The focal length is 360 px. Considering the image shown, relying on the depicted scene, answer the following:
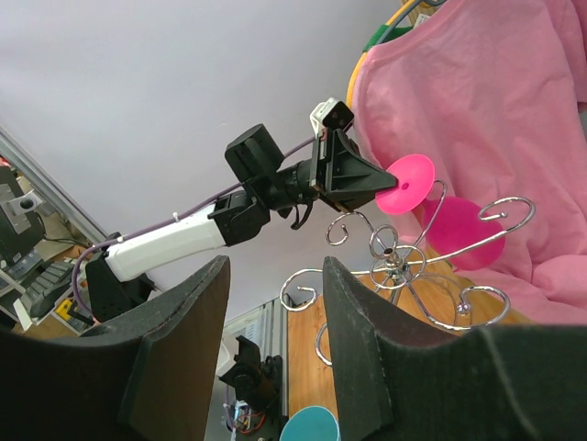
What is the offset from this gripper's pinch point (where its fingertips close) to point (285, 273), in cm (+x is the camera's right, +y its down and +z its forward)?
(-0.8, 12.9, 81.7)

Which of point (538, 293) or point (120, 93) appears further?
point (120, 93)

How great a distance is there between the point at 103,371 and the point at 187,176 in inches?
32.14

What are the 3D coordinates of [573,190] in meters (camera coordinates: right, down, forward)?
(0.471, -0.046, 0.587)

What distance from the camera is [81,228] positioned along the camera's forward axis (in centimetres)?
86.9

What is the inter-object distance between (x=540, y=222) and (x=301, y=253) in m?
0.529

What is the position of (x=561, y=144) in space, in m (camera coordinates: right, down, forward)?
(0.430, -0.116, 0.560)

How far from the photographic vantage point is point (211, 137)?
0.787 metres

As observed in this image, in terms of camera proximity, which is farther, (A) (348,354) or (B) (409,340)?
(A) (348,354)

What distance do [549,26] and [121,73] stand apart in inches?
29.49

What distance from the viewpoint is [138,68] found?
71.7cm

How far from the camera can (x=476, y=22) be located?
495 mm

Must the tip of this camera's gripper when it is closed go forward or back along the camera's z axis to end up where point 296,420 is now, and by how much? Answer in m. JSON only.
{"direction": "forward", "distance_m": 0.320}

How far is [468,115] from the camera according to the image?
0.534 meters

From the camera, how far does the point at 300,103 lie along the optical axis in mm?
755

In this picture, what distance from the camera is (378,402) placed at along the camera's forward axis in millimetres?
60

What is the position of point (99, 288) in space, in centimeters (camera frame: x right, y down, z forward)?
(-29.3, 10.8, 54.2)

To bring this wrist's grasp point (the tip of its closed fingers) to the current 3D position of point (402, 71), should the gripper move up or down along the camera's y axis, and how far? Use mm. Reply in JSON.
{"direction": "up", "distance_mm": 214}

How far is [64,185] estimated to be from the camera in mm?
834

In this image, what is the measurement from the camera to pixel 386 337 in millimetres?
67

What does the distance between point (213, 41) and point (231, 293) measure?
63.1 centimetres

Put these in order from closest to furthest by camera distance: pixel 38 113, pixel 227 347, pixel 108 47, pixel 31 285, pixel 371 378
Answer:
pixel 371 378, pixel 227 347, pixel 108 47, pixel 38 113, pixel 31 285

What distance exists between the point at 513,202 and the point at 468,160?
10.5 cm

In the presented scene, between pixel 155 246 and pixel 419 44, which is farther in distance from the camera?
pixel 155 246

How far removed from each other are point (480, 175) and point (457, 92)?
0.132m

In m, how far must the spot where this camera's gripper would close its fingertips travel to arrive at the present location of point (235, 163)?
0.361

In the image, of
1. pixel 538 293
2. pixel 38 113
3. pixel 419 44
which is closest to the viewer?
pixel 419 44
